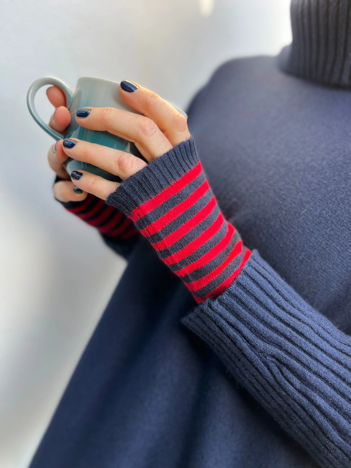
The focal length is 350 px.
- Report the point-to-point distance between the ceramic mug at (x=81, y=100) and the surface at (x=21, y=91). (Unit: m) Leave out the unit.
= 0.095
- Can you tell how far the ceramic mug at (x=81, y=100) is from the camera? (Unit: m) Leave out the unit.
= 0.294
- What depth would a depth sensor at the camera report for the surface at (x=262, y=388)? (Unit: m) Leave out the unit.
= 0.339
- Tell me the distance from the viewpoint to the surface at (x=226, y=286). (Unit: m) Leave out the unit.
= 0.335
